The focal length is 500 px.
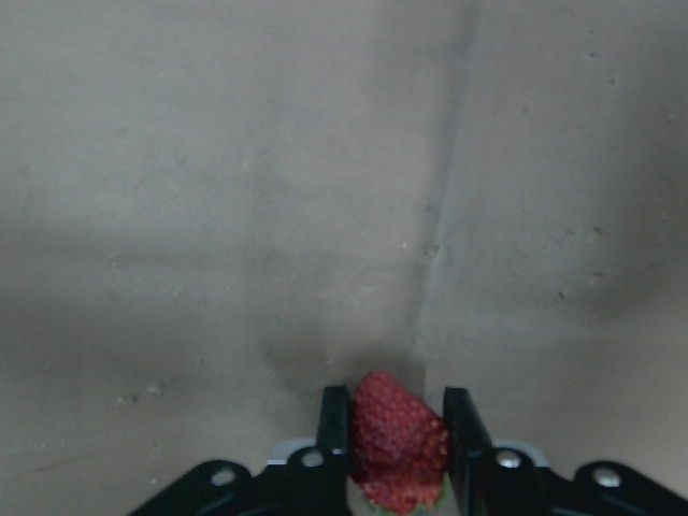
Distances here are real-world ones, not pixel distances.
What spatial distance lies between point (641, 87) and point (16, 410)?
202 millimetres

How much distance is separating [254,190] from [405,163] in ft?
0.140

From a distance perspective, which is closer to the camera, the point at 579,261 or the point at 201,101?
the point at 201,101

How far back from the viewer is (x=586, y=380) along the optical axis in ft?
0.557

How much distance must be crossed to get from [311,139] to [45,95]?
6.6cm

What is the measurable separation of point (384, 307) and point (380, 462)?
43 millimetres

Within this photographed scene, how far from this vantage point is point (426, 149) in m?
0.141

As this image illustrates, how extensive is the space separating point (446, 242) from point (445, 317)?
2.4cm

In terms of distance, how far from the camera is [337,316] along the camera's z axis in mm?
150

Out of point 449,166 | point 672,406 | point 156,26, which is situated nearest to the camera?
point 156,26

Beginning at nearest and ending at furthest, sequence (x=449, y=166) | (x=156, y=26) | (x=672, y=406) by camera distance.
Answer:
(x=156, y=26)
(x=449, y=166)
(x=672, y=406)

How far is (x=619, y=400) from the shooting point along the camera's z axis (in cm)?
17.4

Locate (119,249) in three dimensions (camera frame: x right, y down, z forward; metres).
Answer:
(-0.063, -0.002, 0.135)

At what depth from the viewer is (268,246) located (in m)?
0.141

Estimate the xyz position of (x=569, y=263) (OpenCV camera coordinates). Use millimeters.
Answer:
(68, 2, 158)

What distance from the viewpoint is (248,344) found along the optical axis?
148 mm

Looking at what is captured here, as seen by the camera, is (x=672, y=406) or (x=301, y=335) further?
(x=672, y=406)

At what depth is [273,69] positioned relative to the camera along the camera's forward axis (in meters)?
0.130

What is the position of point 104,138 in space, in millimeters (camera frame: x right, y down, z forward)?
(-64, -31, 128)

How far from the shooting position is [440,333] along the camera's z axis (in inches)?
6.17

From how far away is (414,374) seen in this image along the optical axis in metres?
0.159

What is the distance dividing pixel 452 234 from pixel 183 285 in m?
0.079
